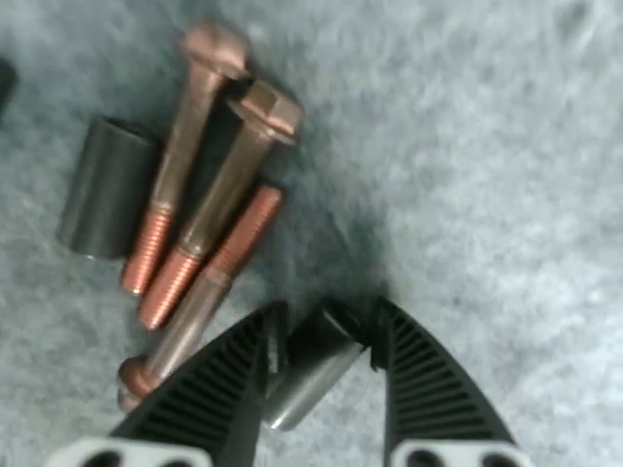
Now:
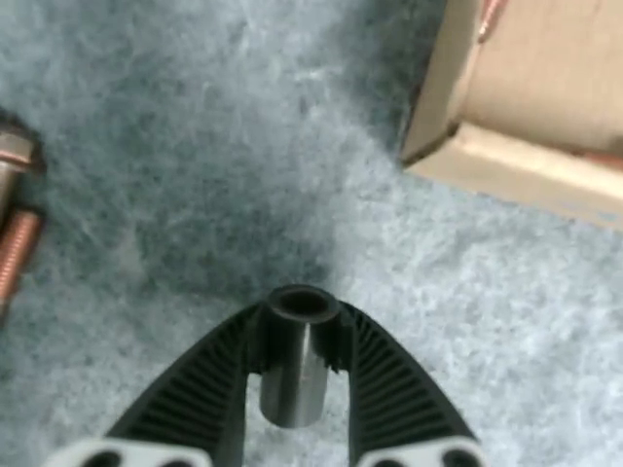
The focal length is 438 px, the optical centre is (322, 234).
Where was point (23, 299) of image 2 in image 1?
[246, 280]
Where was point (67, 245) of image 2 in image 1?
[306, 230]
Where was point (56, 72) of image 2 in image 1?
[333, 27]
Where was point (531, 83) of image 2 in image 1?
out of view
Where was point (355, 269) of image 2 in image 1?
out of view
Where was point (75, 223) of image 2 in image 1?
[320, 208]
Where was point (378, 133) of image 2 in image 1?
out of view
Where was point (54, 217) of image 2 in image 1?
[297, 197]
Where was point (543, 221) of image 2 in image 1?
out of view
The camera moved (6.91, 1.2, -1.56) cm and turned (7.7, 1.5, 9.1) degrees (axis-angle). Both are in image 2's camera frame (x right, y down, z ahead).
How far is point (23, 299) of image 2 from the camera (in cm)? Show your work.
In image 1: (246, 280)
Lens distortion: small
With the camera's turn undone = (246, 280) rotated by (-7.7, -1.5, -9.1) degrees = (245, 354)
Disparity in x = 245 − 23 = 222 px
Pixels from centre = 245 − 322 = -77 px
Depth = (focal length × move right − pixels from centre × move ahead) ÷ disparity = (438 × 6.91 − (-77) × (-1.56)) ÷ 222 = (3026.58 − 120.12) ÷ 222 = 2906.46 ÷ 222 = 13.1 cm
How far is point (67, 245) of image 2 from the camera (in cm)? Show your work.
In image 1: (306, 230)
Lens distortion: small
With the camera's turn undone = (306, 230) rotated by (-7.7, -1.5, -9.1) degrees = (299, 292)
Disparity in x = 299 − 67 = 232 px
Pixels from centre = 299 − 322 = -23 px
Depth = (focal length × move right − pixels from centre × move ahead) ÷ disparity = (438 × 6.91 − (-23) × (-1.56)) ÷ 232 = (3026.58 − 35.88) ÷ 232 = 2990.7 ÷ 232 = 12.9 cm
